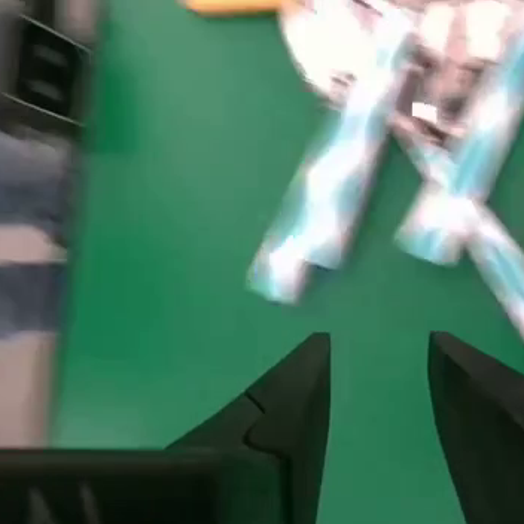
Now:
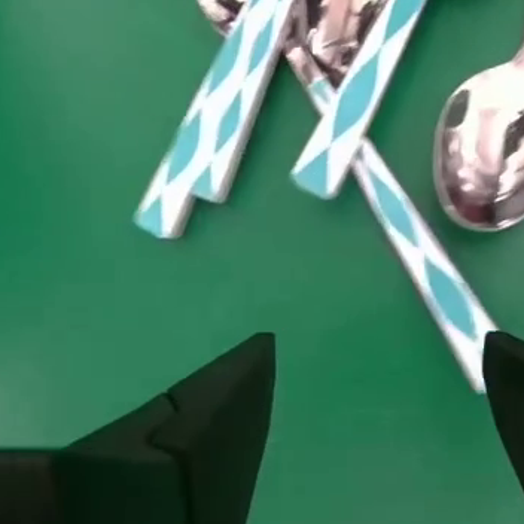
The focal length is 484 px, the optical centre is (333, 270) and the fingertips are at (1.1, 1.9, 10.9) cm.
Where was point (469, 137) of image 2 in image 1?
out of view
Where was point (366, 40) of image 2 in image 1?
[476, 103]
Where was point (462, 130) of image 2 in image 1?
out of view
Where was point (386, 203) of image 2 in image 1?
[500, 267]
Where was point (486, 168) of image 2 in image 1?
out of view
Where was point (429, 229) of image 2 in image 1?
out of view
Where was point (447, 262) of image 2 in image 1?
out of view
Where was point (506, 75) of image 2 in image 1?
out of view
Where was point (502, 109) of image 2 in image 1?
out of view
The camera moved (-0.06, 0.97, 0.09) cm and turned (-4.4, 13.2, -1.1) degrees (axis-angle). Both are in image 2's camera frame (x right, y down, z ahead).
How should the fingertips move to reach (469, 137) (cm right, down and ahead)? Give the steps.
Same point in image 1: out of view, so can't triangulate
Depth by eye ≈ 14.8 cm
Right of the camera = (x − centre x) × depth ÷ focal length = (469 − 333) × 14.8 ÷ 484 = 4.2 cm
Down from the camera = (y − centre y) × depth ÷ focal length = (137 − 270) × 14.8 ÷ 484 = -4.1 cm
Offset = (right, down, depth) − fingertips = (4.2, -4.1, 14.8) − (1.1, 1.9, 10.9) = (3.1, -6.0, 3.9) cm
Would closing now pinch that exact spot? no
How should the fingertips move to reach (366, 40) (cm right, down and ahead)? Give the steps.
Same point in image 1: (476, 103)
Lens distortion: small
With the camera's turn undone = (476, 103) rotated by (4.4, -13.2, 1.1) degrees = (366, 70)
Shift in y = 70 − 40 = 30 px
Pixels from centre = 70 − 270 = -200 px
Depth = (focal length × move down − pixels from centre × move ahead) ÷ shift = (484 × 0.97 − (-200) × 0.09) ÷ 30 = (469.48 − (-18)) ÷ 30 = 487.48 ÷ 30 = 16.2 cm
Right of the camera = (x − centre x) × depth ÷ focal length = (366 − 333) × 16.2 ÷ 484 = 1.1 cm
Down from the camera = (y − centre y) × depth ÷ focal length = (40 − 270) × 16.2 ÷ 484 = -7.7 cm
Offset = (right, down, depth) − fingertips = (1.1, -7.7, 16.2) − (1.1, 1.9, 10.9) = (0.0, -9.6, 5.3) cm
Would closing now pinch that exact spot? no
